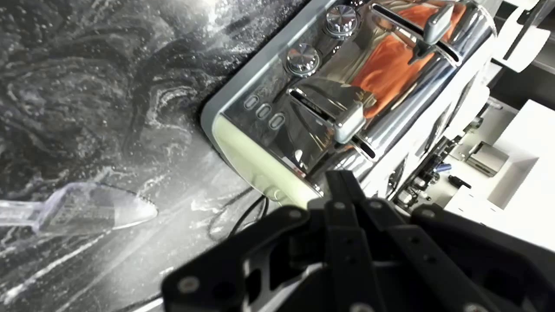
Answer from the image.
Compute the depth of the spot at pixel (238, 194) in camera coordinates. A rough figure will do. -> Roughly 19 in.
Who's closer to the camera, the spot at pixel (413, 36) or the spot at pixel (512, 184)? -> The spot at pixel (413, 36) is closer to the camera.
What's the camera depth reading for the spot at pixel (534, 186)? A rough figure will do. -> That's 138 in.
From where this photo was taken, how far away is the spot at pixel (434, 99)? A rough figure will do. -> Roughly 12 in.
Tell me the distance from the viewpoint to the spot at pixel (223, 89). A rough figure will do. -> Depth: 12 in.
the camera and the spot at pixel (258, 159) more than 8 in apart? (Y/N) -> Y
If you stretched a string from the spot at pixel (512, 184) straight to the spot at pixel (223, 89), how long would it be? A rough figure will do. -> The distance is about 167 in.
